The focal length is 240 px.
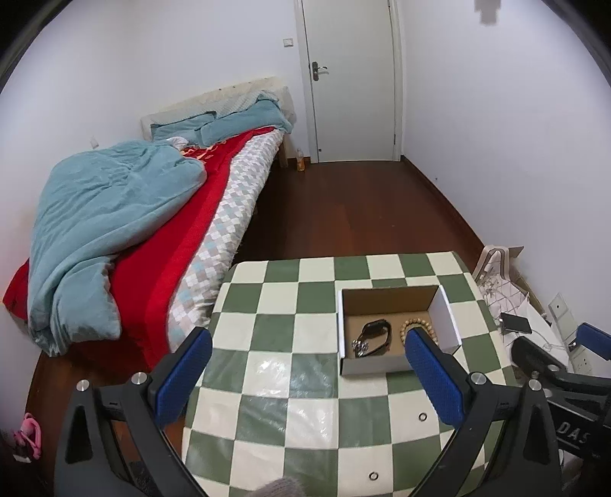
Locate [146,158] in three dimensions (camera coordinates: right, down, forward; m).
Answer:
(-0.688, -0.433, 0.762)

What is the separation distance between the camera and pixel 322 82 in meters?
1.687

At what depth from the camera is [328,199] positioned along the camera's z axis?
166.8cm

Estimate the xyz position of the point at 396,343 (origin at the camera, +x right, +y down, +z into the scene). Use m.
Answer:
(0.154, 0.143, 0.365)

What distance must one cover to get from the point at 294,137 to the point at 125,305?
213.7cm

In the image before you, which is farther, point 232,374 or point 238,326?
point 238,326

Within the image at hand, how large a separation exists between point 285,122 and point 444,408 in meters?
2.045

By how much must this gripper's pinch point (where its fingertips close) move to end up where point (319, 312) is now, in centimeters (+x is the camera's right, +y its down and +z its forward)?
(2.3, 6.4, 30.3)

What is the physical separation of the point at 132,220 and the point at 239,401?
573 mm

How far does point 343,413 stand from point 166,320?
375 millimetres

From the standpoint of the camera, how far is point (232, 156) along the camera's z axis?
1.131 metres

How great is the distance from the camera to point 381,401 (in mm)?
295

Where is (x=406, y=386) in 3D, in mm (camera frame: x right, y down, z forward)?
(157, 199, 306)

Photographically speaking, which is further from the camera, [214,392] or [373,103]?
[373,103]

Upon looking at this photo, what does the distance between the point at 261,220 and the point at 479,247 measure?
1.391 m

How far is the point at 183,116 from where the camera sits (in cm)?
175.9

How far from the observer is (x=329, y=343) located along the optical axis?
0.382 meters

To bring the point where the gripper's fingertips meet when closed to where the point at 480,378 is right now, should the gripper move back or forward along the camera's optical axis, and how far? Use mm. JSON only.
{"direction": "back", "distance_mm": 71}

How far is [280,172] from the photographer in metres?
2.148

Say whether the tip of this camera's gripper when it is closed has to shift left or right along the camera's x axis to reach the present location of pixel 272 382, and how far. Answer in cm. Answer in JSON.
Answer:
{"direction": "left", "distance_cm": 5.6}

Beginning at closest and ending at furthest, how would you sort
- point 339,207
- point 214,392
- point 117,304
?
point 214,392
point 117,304
point 339,207

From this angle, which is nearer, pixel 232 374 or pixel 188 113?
pixel 232 374

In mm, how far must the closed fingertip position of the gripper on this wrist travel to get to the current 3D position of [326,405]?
253

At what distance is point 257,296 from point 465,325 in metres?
0.427

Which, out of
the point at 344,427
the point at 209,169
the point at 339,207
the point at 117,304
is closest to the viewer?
the point at 344,427

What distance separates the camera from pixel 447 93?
1.051m

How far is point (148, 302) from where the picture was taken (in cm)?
40.9
